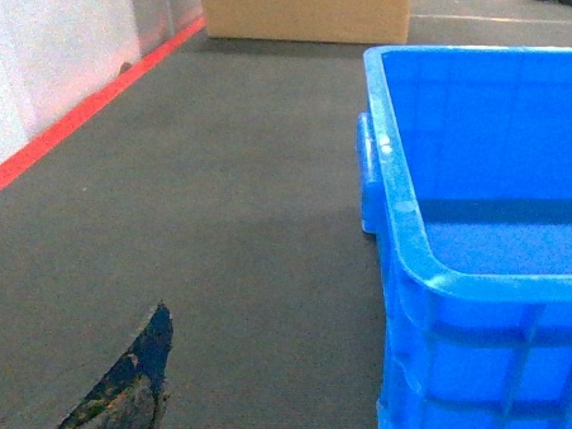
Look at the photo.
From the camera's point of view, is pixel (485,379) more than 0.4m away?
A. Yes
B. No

B

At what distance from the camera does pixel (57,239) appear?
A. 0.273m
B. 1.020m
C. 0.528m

C

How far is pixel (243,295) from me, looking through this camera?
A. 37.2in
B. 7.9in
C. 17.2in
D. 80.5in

C

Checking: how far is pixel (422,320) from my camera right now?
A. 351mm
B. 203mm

B

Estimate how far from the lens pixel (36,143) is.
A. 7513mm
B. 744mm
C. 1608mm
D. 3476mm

B

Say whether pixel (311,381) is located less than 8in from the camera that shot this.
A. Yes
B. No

B

